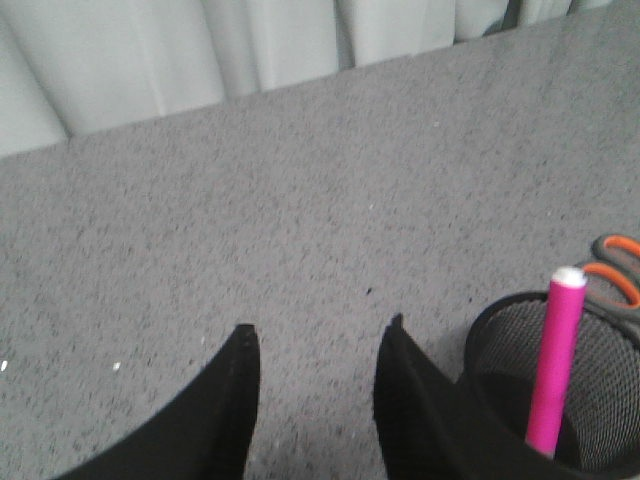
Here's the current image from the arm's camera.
Depth estimate for the bin at (610,400), please. In mm, please. Answer: approx. 257 millimeters
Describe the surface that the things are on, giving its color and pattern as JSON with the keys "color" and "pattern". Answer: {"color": "grey", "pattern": "light speckles"}
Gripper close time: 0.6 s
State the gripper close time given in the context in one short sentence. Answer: The gripper close time is 0.6 s.
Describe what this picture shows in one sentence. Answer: A black mesh cup holding a bright pink stick-like object with a white end sits on a speckled grey surface, with orange-and-grey handles behind it and dark gripper fingers at the bottom edge.
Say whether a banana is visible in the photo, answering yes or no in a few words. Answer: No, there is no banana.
